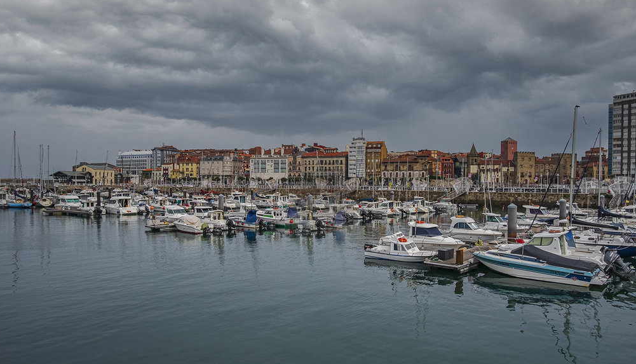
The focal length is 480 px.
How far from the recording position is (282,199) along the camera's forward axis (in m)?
79.5

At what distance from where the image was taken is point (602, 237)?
32.2 metres

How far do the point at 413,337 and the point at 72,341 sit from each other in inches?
469

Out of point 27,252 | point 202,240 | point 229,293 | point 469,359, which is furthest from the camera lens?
point 202,240

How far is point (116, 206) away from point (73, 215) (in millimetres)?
5759

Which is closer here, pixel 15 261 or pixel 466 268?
pixel 466 268

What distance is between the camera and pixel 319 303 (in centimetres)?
2154

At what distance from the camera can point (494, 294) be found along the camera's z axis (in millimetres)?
22933

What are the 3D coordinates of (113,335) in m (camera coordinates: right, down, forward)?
(-7.31, 5.51, 17.77)

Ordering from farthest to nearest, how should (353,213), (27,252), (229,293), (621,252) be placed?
(353,213), (27,252), (621,252), (229,293)

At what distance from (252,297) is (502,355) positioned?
456 inches

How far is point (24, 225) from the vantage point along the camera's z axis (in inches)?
2227

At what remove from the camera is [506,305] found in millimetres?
21052

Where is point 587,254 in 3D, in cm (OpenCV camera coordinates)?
(1563, 422, 2692)

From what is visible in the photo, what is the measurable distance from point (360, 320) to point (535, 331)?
21.8ft

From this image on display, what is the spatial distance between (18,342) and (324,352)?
10638mm

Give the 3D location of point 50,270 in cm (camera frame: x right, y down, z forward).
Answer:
(-1586, 525, 2960)

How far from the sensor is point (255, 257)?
34.1 m

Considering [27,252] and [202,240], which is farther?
[202,240]

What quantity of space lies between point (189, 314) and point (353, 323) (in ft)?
22.2

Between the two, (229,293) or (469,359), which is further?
(229,293)

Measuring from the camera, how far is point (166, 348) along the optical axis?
16.4m

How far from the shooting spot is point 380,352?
51.6 ft
